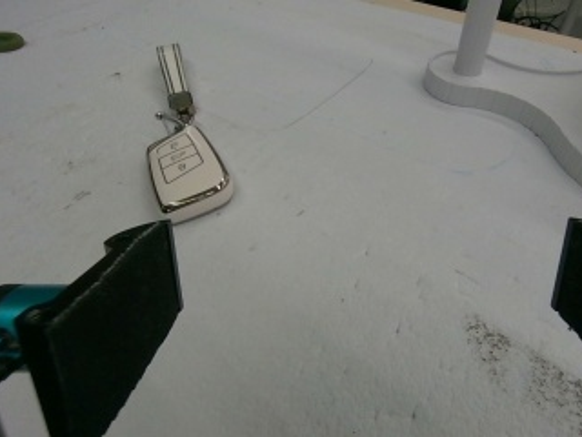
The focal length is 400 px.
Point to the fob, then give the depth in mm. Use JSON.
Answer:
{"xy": [186, 170], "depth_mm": 219}

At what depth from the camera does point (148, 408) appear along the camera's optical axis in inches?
5.98

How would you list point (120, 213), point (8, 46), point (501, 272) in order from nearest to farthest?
point (501, 272), point (120, 213), point (8, 46)

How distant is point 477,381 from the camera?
146 millimetres

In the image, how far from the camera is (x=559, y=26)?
1.59m

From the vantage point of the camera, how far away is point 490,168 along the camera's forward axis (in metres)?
0.23

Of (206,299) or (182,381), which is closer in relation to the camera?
(182,381)

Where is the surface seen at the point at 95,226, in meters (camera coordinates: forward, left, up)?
(0.218, 0.103, -0.004)

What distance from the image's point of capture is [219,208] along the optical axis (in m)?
0.22

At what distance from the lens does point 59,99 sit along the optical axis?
1.027 ft

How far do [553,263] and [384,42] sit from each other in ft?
0.81

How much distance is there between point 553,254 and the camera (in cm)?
18.1

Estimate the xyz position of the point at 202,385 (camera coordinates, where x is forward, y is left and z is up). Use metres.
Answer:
(0.156, 0.034, -0.064)

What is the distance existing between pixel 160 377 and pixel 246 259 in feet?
0.21

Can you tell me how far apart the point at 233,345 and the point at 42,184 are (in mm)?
163

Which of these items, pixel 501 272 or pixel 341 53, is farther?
pixel 341 53

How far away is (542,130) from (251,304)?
20.9 centimetres

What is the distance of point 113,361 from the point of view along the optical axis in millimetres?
70
